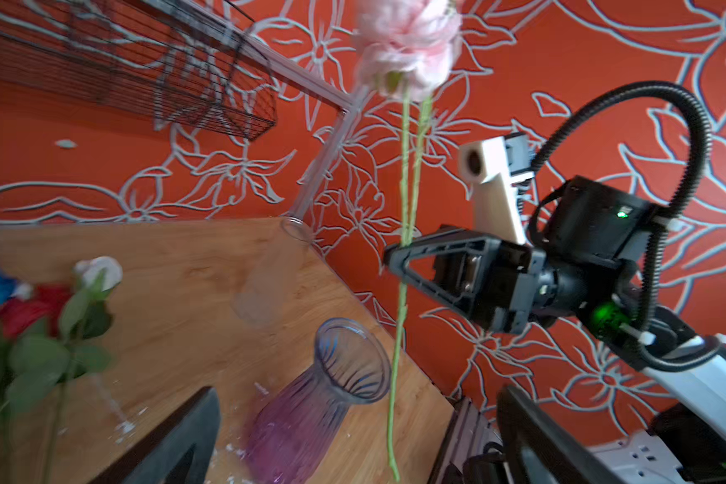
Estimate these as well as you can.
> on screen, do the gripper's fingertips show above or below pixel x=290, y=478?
Above.
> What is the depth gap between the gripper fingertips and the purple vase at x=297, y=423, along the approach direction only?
14.1 cm.
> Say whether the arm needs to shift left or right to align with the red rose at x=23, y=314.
Left.
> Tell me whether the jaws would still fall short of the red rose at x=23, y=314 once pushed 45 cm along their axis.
No.
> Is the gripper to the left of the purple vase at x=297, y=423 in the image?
No.
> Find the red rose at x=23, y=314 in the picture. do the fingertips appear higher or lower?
Lower.
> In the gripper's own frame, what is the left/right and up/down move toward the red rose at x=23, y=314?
Left by 36.4 cm, down by 12.0 cm.
